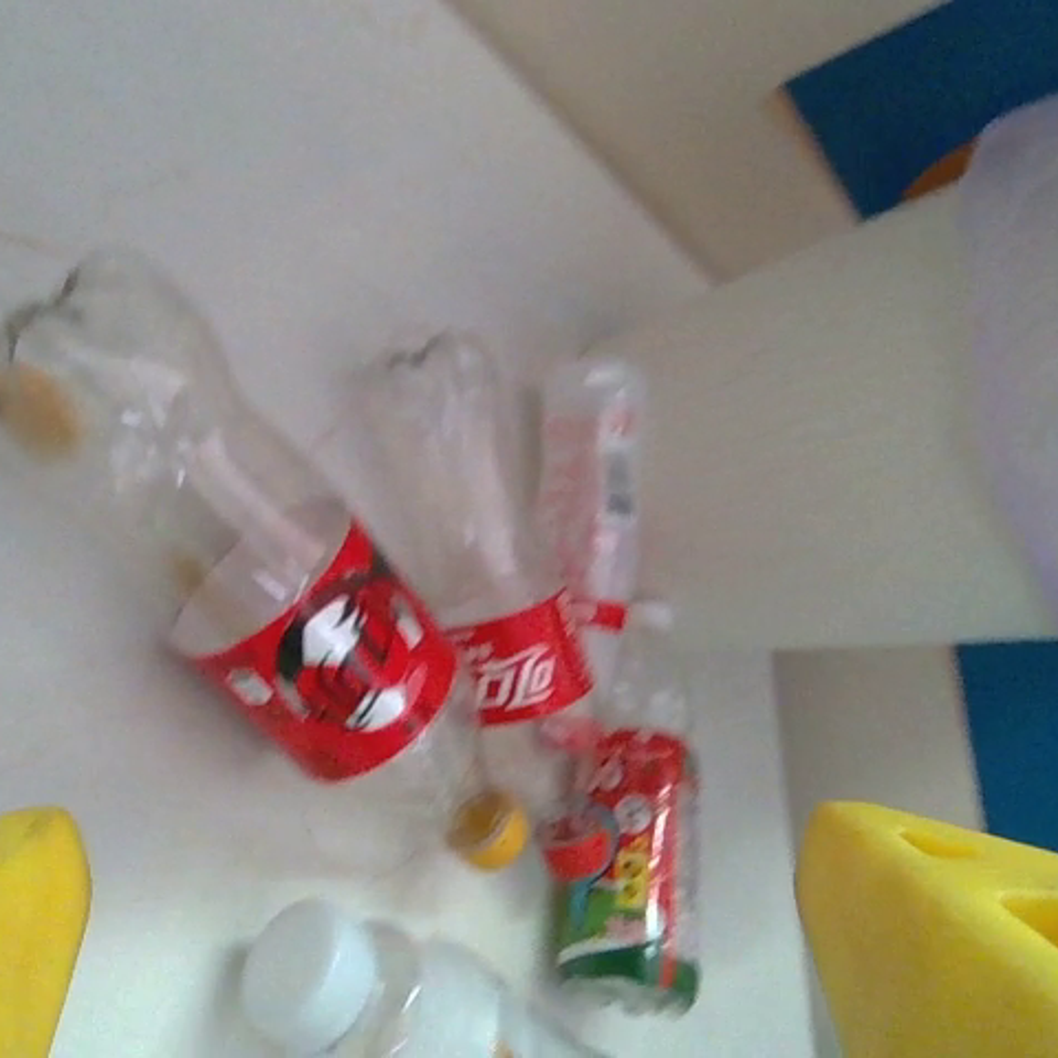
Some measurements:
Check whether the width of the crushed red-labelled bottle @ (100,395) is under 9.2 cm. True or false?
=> True.
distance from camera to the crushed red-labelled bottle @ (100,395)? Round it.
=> 0.23 m.
